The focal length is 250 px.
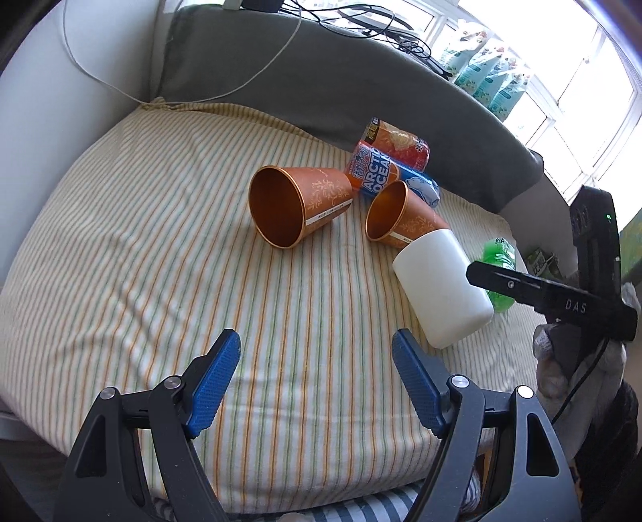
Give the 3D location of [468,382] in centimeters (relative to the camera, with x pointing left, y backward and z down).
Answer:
(-5.3, -6.7, 4.0)

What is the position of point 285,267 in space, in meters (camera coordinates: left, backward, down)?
(0.026, -0.210, 0.000)

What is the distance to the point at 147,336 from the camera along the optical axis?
0.14 meters

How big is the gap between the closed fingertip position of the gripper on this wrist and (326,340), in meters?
0.06

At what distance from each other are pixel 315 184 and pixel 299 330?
0.377 feet

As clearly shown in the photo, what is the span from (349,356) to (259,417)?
8.3cm

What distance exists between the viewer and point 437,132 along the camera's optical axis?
0.36m

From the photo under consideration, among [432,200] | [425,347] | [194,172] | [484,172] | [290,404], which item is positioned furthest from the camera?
[484,172]

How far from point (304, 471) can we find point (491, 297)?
0.903 feet

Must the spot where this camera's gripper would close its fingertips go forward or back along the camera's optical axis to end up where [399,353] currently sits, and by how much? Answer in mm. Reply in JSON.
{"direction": "back", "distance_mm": 29}

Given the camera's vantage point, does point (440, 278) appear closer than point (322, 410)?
No

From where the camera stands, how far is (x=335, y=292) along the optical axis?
21.2cm

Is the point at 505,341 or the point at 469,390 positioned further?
the point at 505,341

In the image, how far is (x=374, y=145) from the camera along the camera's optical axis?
0.962ft

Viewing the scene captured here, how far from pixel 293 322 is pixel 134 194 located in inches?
8.02

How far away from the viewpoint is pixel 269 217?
0.739ft

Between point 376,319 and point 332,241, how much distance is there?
0.291 feet

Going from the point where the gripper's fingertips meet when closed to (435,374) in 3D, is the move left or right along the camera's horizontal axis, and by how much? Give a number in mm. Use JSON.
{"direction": "right", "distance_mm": 43}

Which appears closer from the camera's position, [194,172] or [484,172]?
[194,172]

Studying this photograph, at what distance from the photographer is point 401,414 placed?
16.7 cm

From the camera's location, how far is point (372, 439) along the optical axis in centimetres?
14.8

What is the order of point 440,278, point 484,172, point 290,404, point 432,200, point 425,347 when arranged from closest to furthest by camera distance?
point 290,404
point 440,278
point 425,347
point 432,200
point 484,172

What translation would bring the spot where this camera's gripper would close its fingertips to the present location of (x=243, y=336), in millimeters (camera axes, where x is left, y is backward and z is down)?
(51, -35, 15)

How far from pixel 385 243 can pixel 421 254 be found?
6.0cm

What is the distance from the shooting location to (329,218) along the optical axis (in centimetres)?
22.0

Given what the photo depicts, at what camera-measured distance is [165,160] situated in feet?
0.76

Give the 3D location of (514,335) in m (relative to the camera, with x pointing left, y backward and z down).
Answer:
(-0.293, -0.268, 0.102)
